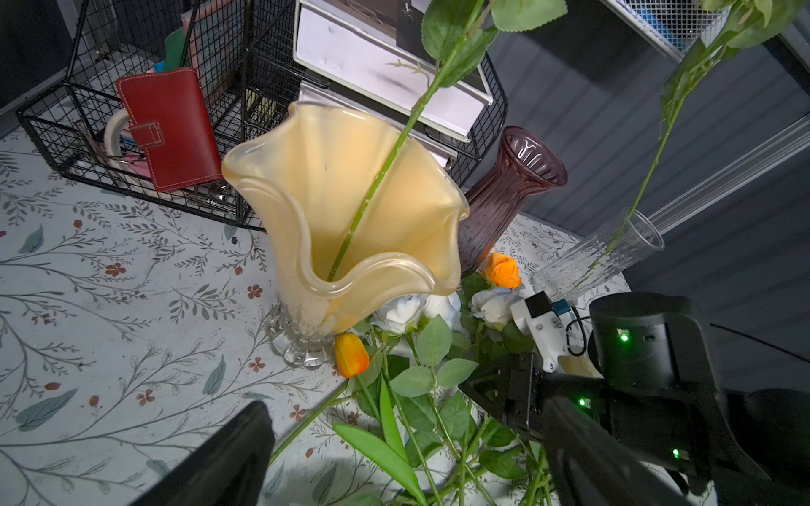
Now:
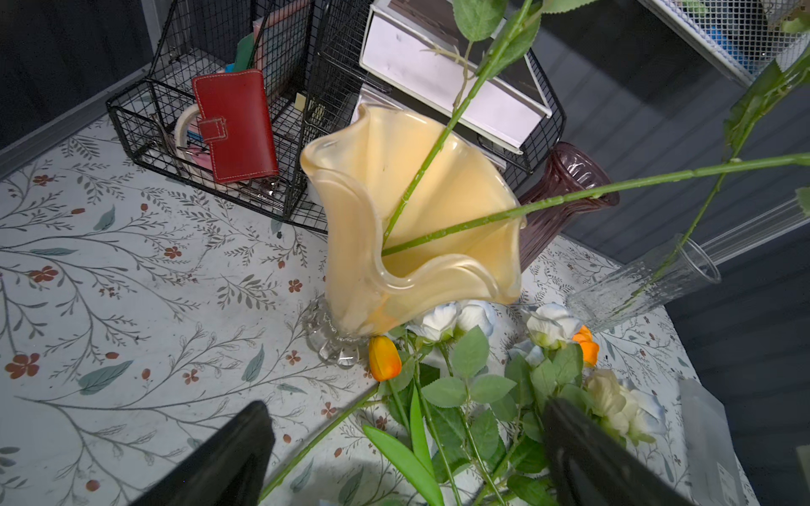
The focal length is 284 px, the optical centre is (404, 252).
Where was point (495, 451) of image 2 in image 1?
[467, 430]
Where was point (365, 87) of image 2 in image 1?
[304, 83]
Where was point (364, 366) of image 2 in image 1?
[332, 364]
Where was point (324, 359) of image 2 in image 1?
[290, 362]
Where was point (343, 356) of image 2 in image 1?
[309, 357]
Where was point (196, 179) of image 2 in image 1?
[136, 189]
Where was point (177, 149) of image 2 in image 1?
[110, 159]
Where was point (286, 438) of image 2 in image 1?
hidden
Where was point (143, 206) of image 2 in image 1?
[77, 223]
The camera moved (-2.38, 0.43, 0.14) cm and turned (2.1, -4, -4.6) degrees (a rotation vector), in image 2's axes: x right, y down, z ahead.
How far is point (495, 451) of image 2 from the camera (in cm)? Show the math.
Match in image 1: (467, 430)
Lens distortion: small, but non-square pixels can throw off triangulation
Estimated depth ≈ 33.3 cm
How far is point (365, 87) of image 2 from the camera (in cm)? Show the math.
Match in image 1: (304, 83)
Lens distortion: small, but non-square pixels can throw off triangulation
Estimated depth ≈ 26.8 cm
